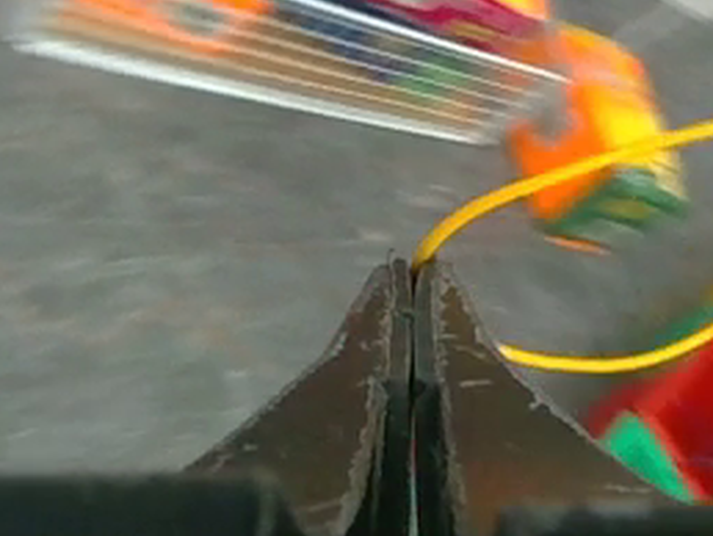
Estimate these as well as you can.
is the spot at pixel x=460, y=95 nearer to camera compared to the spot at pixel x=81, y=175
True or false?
False.
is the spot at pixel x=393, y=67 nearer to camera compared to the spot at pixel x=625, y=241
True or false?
True.
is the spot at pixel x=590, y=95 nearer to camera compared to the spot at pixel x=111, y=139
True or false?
False.
